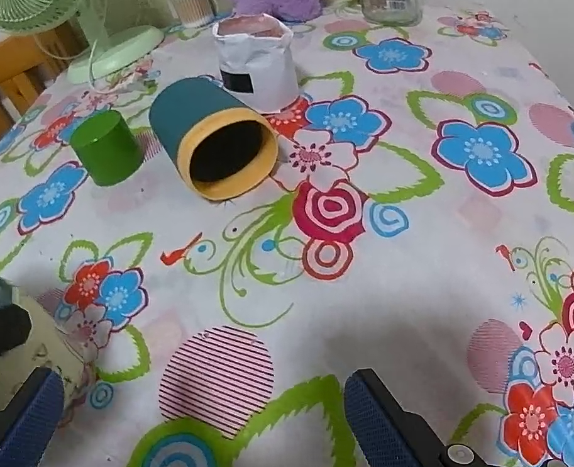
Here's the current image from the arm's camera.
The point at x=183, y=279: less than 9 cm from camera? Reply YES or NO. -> NO
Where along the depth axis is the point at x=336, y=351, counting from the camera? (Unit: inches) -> About 7.0 in
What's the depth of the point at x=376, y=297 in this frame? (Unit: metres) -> About 0.194 m
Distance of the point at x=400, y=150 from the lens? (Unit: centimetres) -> About 26.5 cm
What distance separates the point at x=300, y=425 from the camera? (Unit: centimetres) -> About 15.7 cm
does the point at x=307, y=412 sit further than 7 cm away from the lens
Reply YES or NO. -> YES
